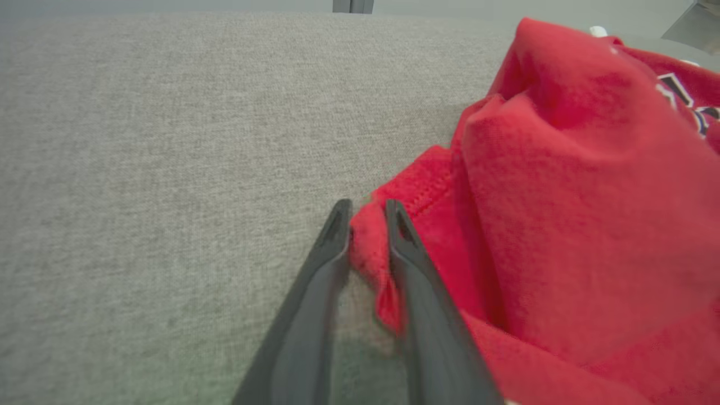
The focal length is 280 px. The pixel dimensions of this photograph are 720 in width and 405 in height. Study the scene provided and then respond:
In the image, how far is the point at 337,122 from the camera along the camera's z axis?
13.2 centimetres

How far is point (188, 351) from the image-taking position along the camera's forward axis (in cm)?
7.4

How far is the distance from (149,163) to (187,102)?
0.04 m

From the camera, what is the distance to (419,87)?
0.16 m

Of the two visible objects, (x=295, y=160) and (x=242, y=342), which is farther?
(x=295, y=160)

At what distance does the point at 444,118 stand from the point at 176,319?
0.463 feet

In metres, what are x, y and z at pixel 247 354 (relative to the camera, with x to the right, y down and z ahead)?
(-0.032, 0.046, 0.076)

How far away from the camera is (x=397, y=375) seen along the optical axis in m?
0.08

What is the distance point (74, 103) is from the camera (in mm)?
116

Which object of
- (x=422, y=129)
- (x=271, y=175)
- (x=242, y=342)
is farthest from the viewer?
(x=422, y=129)

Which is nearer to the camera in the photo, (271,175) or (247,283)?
(247,283)

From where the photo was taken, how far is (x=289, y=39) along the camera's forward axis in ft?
0.56

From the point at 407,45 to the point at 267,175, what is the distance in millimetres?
143

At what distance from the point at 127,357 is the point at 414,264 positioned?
8.3cm

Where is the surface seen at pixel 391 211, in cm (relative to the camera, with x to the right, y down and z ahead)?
(1.1, 0.7, 9.6)

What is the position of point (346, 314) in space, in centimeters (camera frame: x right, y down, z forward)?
(-0.5, 3.9, 8.5)

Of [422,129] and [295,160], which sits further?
[422,129]

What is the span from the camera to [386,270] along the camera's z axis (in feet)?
0.27

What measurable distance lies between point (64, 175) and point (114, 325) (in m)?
0.06

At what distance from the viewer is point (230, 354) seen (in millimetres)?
75

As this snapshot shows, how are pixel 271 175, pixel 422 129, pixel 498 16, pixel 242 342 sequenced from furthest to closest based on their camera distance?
pixel 498 16 → pixel 422 129 → pixel 271 175 → pixel 242 342

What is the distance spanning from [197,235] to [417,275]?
74 mm

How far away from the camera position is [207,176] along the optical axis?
0.343 ft
